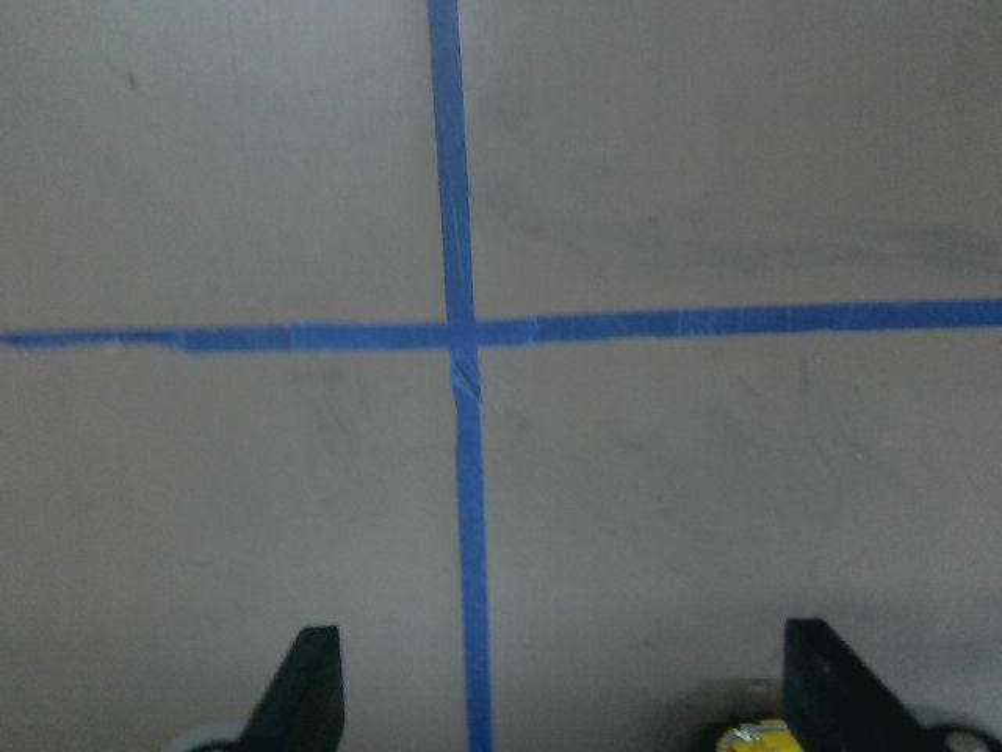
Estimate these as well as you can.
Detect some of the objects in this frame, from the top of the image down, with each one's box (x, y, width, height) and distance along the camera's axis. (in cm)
1. blue tape: [427, 0, 66, 752], 28.3 cm
2. blue tape: [478, 299, 524, 47], 25.2 cm
3. blue tape: [0, 323, 452, 31], 26.5 cm

